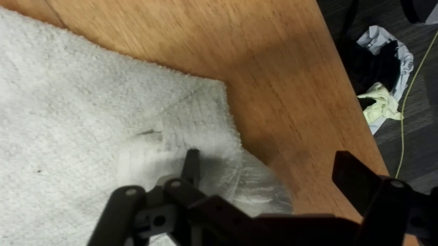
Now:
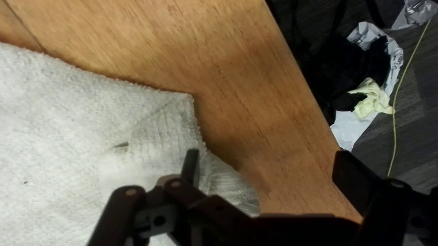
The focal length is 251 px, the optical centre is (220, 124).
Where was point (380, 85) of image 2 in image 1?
[389, 90]
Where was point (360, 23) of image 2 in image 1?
[370, 27]
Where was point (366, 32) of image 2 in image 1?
[377, 36]
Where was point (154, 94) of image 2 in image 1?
[184, 79]
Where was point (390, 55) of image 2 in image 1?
[400, 60]
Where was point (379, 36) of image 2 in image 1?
[389, 40]
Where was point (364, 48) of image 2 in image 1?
[374, 53]
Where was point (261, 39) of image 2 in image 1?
[300, 23]
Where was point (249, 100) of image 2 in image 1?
[284, 90]
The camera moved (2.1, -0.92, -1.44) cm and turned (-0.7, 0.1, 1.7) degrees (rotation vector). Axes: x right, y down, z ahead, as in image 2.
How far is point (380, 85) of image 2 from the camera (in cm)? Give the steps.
Match in image 1: (389, 90)
Lens distortion: small
With the camera's turn undone = (389, 90) rotated by (0.7, -0.1, -1.7) degrees = (388, 82)
Disparity in x = 388 - 380 = 8 px, too small to triangulate
Estimated depth ≈ 102.8 cm
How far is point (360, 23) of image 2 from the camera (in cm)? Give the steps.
Match in image 1: (370, 27)
Lens distortion: small
With the camera's turn undone = (370, 27) rotated by (0.7, -0.1, -1.7) degrees = (367, 19)
Disparity in x = 367 - 360 = 7 px, too small to triangulate
Estimated depth ≈ 99.0 cm
